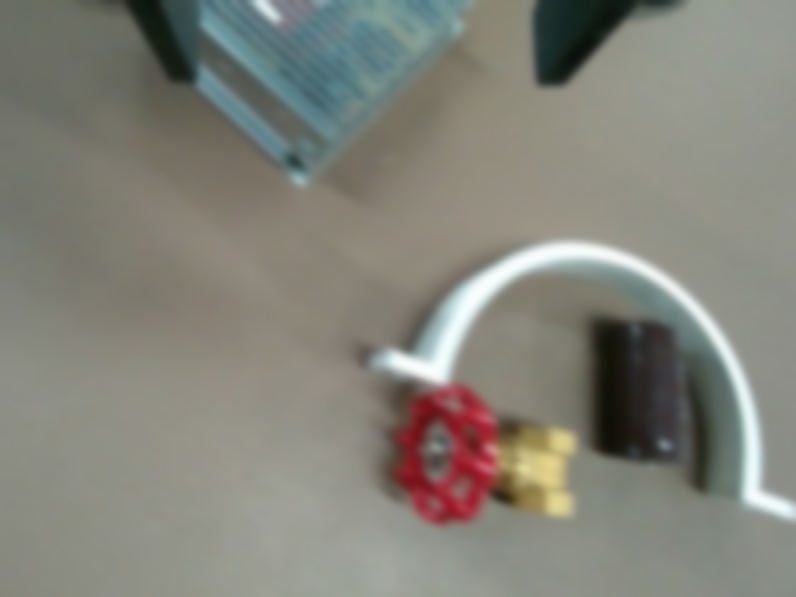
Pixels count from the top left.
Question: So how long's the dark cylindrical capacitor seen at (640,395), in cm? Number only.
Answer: 6.2

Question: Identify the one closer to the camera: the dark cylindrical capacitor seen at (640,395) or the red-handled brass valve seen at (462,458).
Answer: red-handled brass valve

